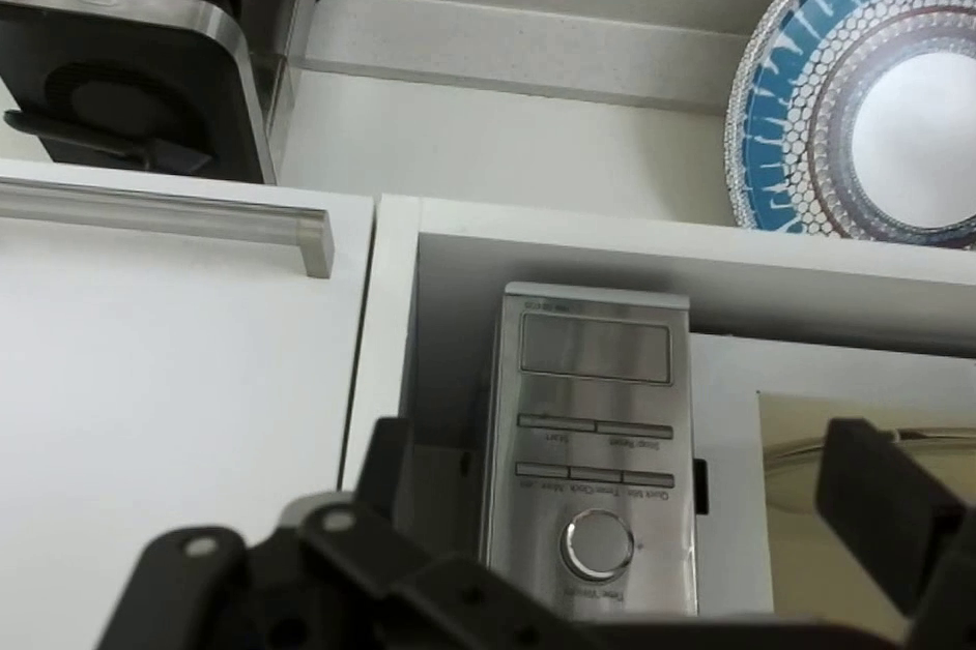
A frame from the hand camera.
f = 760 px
Question: Between the bar handle @ (113, 210) and the microwave @ (728, 525), how far is it? Answer in cm. Roughly is fine. Say it as you would aloud.
Answer: thirty centimetres

Question: width of the round knob @ (597, 544)? Answer in cm. Roughly is fine. Say it as you would aloud.
Answer: three centimetres

Question: Say the depth of the round knob @ (597, 544). Answer in cm. Roughly is fine. Say it as you would aloud.
Answer: thirty centimetres

